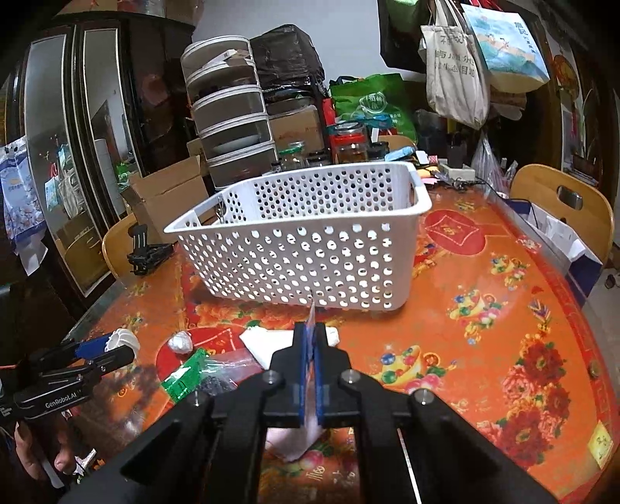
Q1. Where in the image do you see an orange table, and how far from the camera (in inches)?
A1. column 484, row 310, 8.2 inches

Q2. So how far away from us is the surface at column 454, row 368 in this picture (inches)?
A2. Around 6.7 inches.

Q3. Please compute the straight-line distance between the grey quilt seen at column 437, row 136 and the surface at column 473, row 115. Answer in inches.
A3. Not in view.

Q4. Depth of the surface at column 501, row 354 from the viewer (inches)?
A4. Around 6.3 inches.

